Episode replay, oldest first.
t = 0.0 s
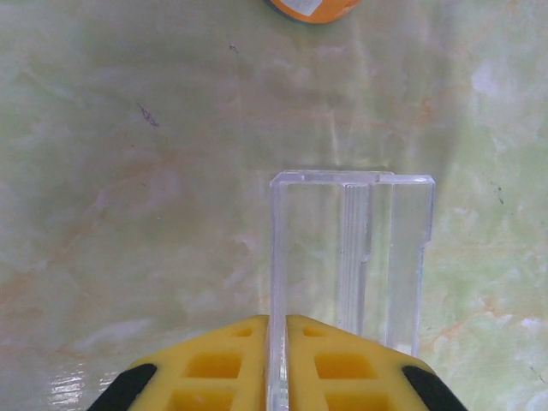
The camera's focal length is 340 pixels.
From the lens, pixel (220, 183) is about 0.143 m away.
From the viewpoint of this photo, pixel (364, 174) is 0.163 m away.
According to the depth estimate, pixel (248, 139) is 0.145 m from the camera.
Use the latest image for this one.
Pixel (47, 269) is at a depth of 0.127 m.
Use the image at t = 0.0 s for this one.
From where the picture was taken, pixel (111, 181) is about 0.130 m away.
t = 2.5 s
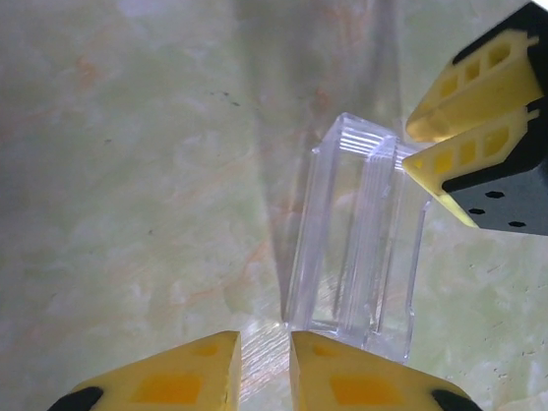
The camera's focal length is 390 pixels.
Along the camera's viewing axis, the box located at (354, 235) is 0.227 m out.
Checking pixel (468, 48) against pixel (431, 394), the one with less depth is pixel (431, 394).
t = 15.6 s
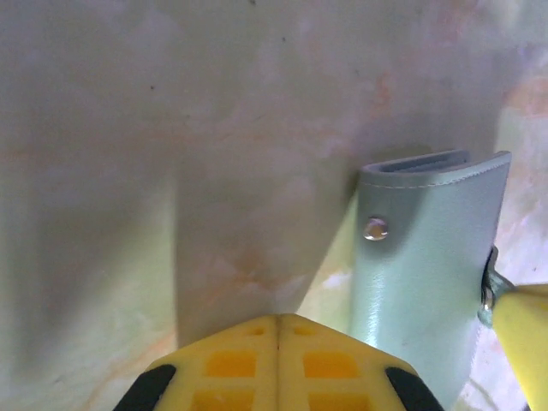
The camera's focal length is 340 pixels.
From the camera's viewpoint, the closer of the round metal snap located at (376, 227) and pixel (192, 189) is pixel (192, 189).
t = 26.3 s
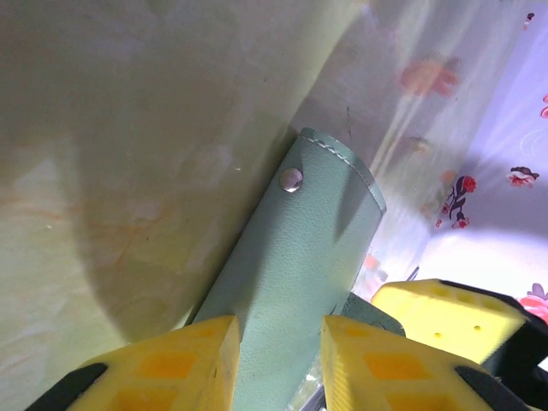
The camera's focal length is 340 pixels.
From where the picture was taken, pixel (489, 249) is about 0.626 m away.
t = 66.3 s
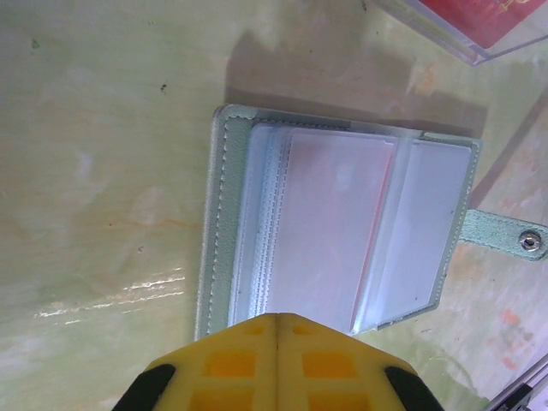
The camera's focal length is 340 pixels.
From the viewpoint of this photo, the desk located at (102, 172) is 0.088 m away.
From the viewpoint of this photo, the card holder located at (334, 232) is 0.126 m away.
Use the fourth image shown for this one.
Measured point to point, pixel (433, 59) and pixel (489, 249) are 0.558 m apart.
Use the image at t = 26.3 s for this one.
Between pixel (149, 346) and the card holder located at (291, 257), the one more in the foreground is pixel (149, 346).
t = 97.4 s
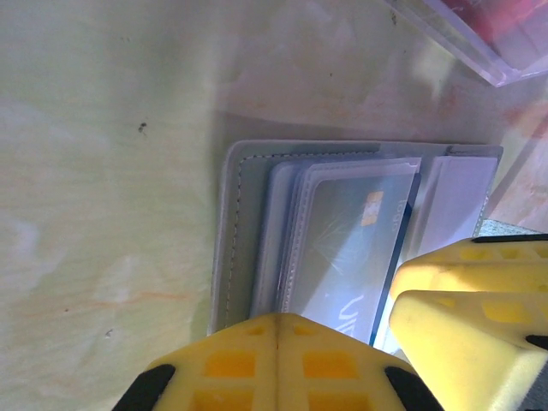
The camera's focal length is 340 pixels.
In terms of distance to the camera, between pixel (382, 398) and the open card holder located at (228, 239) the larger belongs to the open card holder located at (228, 239).
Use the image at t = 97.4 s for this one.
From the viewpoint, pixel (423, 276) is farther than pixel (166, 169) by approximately 0.051 m.
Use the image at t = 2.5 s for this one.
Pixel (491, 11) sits 0.264 m from the camera.
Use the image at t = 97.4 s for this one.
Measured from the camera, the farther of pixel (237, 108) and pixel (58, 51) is pixel (237, 108).
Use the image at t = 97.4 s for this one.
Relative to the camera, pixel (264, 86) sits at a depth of 0.078 m.
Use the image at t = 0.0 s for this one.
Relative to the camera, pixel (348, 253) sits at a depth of 0.164 m.
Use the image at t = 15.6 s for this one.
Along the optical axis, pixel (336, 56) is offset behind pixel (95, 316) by 0.023 m.
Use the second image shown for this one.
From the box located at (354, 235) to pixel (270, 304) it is 0.063 m.
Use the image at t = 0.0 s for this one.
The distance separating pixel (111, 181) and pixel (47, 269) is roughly 0.041 m.
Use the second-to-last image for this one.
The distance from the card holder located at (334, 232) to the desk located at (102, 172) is 0.080 m.
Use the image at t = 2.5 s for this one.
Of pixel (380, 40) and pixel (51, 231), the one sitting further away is pixel (380, 40).
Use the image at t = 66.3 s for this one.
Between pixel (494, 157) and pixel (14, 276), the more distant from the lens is pixel (494, 157).
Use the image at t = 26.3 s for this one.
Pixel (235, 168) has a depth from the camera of 0.086 m.
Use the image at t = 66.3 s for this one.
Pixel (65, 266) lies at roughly 0.089 m from the camera.
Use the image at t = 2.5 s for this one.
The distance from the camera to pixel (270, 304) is 0.209 m.
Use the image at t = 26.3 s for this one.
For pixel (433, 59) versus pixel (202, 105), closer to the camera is pixel (202, 105).
